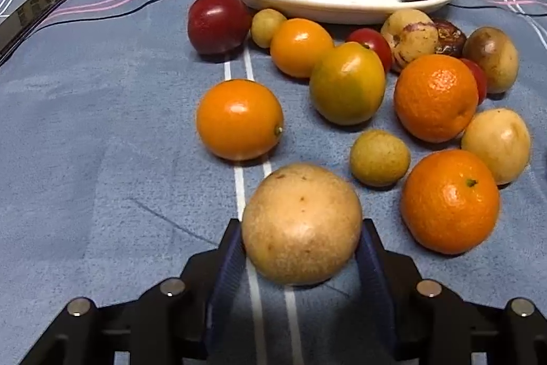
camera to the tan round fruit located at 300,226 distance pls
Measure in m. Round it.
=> 0.10 metres.
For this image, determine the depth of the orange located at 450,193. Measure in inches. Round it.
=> 4 inches.
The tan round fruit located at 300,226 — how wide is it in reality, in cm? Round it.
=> 4 centimetres.
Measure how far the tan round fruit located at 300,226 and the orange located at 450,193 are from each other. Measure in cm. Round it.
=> 6 centimetres.
